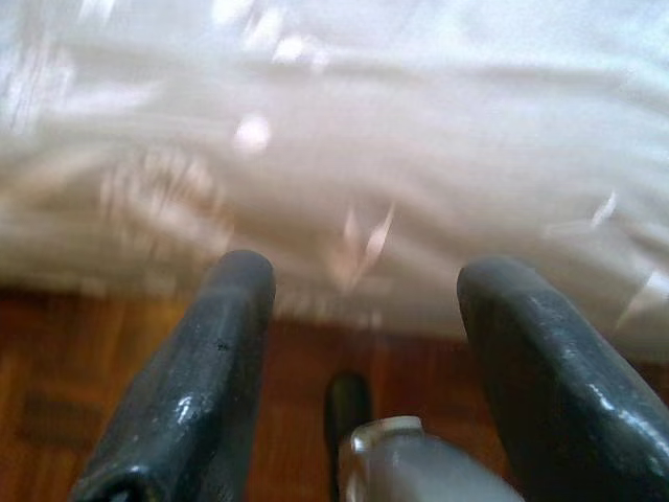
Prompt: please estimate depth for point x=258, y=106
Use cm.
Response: roughly 26.3 centimeters

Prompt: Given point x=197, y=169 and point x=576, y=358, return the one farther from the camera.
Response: point x=197, y=169

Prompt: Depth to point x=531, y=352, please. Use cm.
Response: roughly 6.9 centimeters

